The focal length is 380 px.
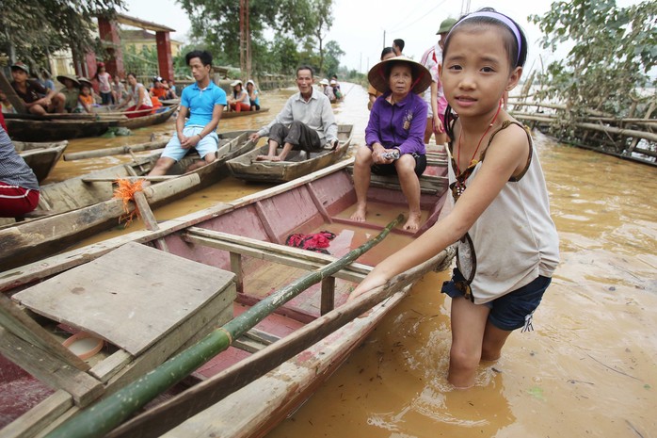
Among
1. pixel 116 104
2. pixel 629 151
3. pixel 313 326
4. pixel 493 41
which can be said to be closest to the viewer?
pixel 313 326

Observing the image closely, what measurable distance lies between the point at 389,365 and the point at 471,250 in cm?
85

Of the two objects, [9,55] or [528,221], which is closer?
[528,221]

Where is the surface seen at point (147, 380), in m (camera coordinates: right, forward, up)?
(-0.35, 0.74, -0.31)

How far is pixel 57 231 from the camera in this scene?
255 cm

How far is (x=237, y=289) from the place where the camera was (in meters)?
2.34

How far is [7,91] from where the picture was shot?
6773mm

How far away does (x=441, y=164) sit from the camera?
15.0ft

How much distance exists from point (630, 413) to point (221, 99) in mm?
4796

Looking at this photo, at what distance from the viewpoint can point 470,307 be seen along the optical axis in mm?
1729

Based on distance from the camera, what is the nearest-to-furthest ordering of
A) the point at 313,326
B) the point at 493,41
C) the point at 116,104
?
the point at 313,326 < the point at 493,41 < the point at 116,104

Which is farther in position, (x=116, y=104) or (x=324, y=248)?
(x=116, y=104)

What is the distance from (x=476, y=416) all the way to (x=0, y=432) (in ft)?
5.88

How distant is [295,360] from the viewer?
1379mm

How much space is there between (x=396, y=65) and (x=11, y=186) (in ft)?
10.2

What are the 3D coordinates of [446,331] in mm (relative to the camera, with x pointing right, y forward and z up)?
(752, 2420, -713)

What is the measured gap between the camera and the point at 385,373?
204 centimetres

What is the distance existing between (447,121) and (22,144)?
5374 millimetres

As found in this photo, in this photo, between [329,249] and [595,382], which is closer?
[595,382]

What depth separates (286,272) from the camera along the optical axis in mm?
2830

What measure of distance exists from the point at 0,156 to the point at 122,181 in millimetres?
769

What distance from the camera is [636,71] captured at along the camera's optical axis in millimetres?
8023

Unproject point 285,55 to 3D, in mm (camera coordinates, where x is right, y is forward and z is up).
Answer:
(-3638, 32312, 13913)
